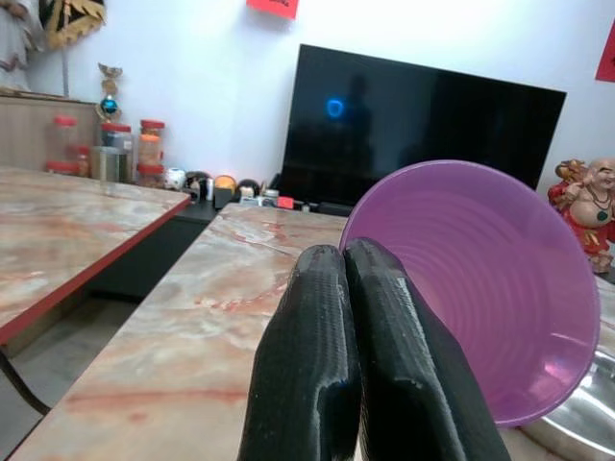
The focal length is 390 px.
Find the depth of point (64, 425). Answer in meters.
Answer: 0.294 m
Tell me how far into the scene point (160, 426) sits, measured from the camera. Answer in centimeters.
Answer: 30.6 cm
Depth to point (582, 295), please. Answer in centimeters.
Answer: 11.9 cm
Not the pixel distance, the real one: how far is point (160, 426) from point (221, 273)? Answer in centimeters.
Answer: 30.8 cm
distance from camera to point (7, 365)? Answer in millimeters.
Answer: 996 mm
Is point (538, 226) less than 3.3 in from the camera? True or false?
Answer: false
